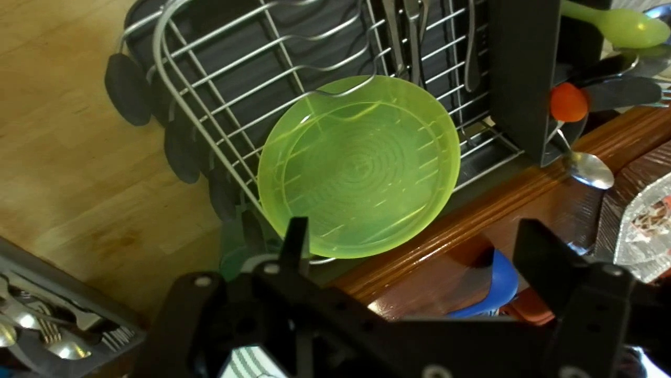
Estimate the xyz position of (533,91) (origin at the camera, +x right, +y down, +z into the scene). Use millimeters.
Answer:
(198, -101, 392)

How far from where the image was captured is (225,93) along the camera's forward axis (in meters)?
0.354

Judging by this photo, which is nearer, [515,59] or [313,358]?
[313,358]

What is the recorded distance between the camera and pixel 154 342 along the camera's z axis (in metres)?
0.086

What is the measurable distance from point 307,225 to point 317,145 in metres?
0.244

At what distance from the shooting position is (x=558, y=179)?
49.1 cm

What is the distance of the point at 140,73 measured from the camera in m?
0.273

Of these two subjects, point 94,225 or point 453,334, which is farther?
point 94,225

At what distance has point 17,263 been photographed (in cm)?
39.2

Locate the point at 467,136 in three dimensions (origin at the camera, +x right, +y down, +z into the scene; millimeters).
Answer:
(172, -72, 512)

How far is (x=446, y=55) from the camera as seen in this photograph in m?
0.431

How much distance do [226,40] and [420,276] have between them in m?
0.360

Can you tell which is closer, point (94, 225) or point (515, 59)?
point (515, 59)

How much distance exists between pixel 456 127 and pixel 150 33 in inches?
14.62

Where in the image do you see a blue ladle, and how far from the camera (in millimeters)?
[500, 281], 492 millimeters

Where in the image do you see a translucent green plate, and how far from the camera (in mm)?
(361,163), 364 mm

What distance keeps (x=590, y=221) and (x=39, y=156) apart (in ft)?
2.344

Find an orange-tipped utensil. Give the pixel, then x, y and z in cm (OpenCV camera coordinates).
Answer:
(569,102), at (21.0, -8.0, 35.1)

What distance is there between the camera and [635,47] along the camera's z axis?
32.8 centimetres

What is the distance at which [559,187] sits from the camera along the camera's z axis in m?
0.499
